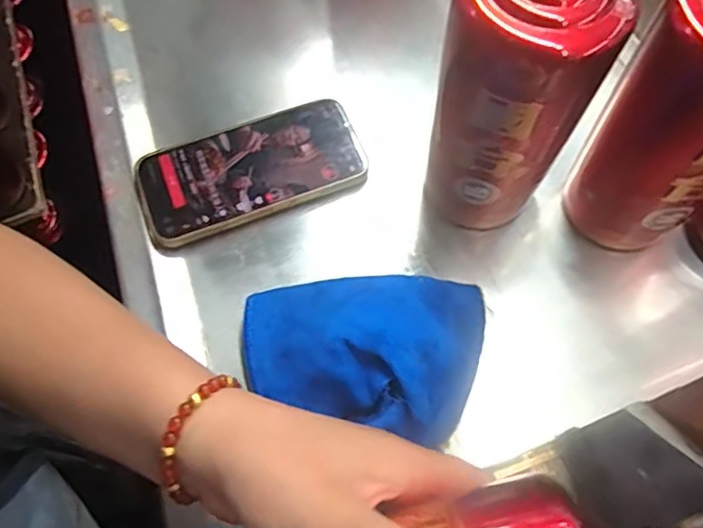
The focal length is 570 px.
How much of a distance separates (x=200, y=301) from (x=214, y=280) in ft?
0.06

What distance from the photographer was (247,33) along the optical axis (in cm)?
46.7

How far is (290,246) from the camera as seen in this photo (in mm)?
399

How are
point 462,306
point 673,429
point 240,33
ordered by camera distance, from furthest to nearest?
point 240,33
point 462,306
point 673,429

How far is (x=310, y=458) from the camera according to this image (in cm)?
21.8

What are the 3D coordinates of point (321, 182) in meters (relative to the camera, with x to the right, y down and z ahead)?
(-0.021, -0.058, 0.404)

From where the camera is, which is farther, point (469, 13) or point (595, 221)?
point (595, 221)

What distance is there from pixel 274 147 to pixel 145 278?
0.13 metres

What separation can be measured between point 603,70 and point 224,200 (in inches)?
9.66

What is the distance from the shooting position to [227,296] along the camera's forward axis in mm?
383

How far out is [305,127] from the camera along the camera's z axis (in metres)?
0.42

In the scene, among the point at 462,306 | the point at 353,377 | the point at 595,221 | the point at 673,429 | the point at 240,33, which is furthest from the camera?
the point at 240,33

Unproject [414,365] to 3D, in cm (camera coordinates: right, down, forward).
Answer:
(3.3, 5.3, 29.9)

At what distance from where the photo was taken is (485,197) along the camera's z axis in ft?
1.17

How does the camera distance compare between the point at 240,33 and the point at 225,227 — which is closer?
the point at 225,227

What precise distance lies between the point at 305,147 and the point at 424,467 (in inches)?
9.90

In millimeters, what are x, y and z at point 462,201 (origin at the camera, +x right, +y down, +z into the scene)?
(70, -40, 364)

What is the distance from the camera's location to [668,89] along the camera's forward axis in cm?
29.2

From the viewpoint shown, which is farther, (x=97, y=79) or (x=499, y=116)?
(x=97, y=79)

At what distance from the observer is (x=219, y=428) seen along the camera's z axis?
0.23 metres

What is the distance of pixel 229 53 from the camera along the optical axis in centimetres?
47.1

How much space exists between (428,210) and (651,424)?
202mm

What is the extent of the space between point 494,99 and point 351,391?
16.6 centimetres
